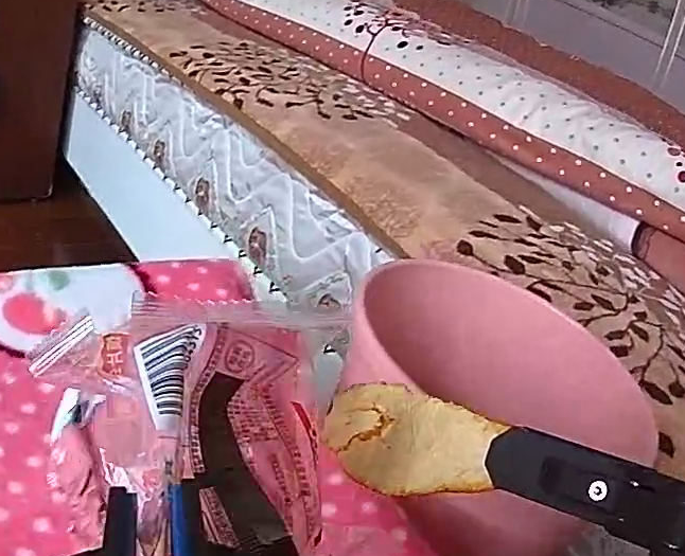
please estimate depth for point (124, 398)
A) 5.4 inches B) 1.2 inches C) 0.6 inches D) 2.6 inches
A

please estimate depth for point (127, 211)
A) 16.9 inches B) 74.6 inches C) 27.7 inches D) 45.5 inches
D

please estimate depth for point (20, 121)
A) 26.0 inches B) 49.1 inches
B

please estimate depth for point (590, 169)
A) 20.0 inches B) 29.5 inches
B

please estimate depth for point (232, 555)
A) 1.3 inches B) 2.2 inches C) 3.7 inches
C

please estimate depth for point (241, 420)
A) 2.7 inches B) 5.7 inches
B

